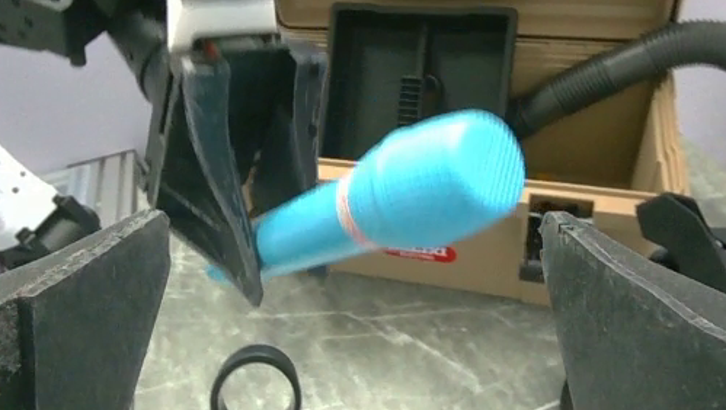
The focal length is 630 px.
Q: 900 mm: is the spot at x=690, y=57 farther than that from the camera? Reply YES or NO.
A: NO
Q: Find the distance between the spot at x=690, y=57 and the spot at x=696, y=89. A rough figure will do.
A: 216 mm
Q: How far apart, point to point, are the spot at x=8, y=397 and the spot at x=559, y=285? A rough figure will do.
A: 101 mm
Q: How far back from the lens is the spot at x=216, y=90? A rough figure will do.
A: 294 mm
Q: I'd like to know which is nearer the camera: the spot at x=559, y=285 or the spot at x=8, y=397.
A: the spot at x=8, y=397
Q: How far is the spot at x=523, y=53 from the spot at x=216, y=90? A rough figure will do.
A: 466 mm
Q: in the picture how much farther away the spot at x=523, y=53 is than the spot at x=74, y=338
A rough figure will do.
A: 569 mm
Q: What's the depth to the spot at x=696, y=89? A rough figure will do.
A: 762 mm
